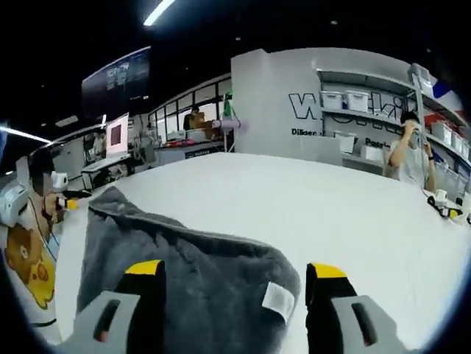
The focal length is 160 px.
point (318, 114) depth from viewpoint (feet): 6.6
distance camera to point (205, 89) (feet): 12.3
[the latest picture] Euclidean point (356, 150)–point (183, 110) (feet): 16.6
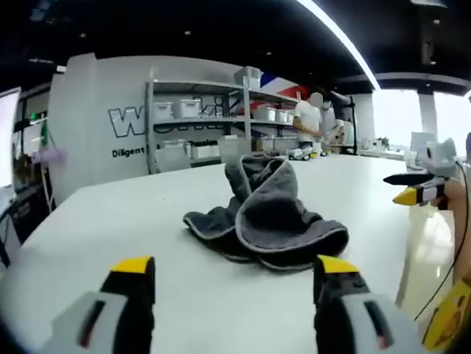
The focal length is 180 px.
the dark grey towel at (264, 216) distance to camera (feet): 0.9
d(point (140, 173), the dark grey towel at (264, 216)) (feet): 8.7
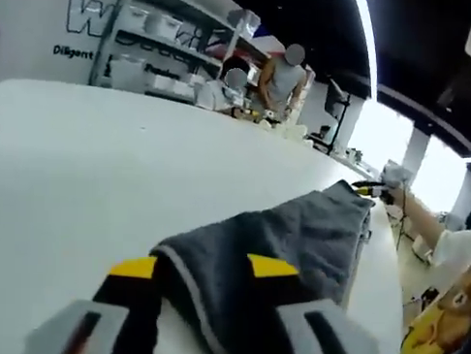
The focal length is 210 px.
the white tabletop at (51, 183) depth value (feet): 0.5
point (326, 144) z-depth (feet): 7.0
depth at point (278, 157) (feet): 2.3
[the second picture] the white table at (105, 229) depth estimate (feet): 1.0
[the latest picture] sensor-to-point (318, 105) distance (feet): 17.6
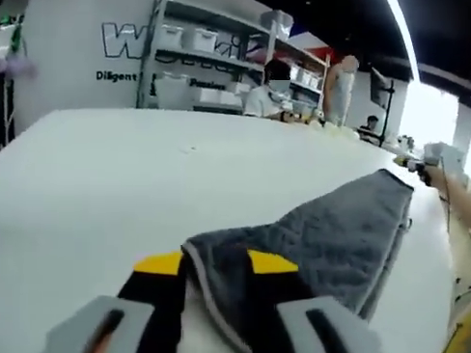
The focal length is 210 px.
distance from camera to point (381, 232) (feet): 0.8
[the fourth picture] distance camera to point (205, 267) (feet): 0.5
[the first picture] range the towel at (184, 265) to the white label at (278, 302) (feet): 0.5
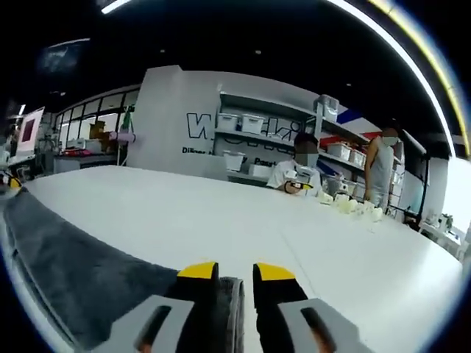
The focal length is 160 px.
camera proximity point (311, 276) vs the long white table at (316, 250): point (311, 276)
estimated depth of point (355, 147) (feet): 8.5
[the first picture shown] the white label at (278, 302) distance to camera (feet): 0.4
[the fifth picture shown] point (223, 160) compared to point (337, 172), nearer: point (223, 160)
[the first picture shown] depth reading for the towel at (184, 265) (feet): 0.6
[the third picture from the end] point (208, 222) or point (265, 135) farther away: point (265, 135)
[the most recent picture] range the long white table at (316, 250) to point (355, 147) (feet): 11.5
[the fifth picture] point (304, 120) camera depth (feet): 7.9
